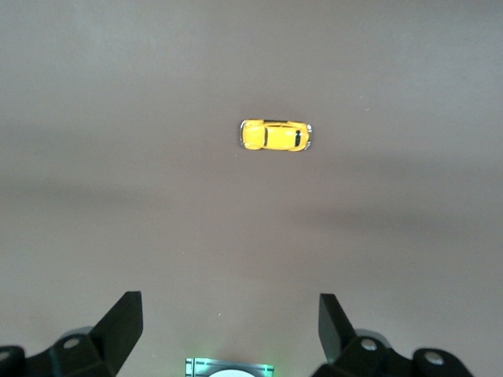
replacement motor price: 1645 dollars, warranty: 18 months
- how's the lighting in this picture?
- it's fairly dim and soft, with some faint blurry shadows on the grey surface.
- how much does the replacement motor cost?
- 1645 dollars
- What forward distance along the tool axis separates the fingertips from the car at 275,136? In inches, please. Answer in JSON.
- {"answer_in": 12.4}
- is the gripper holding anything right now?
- no, the gripper is open and isn't holding anything.
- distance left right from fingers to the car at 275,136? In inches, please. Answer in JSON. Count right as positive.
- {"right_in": 1.9}
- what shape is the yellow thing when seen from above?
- it's a rounded oblong, longer than it is wide.
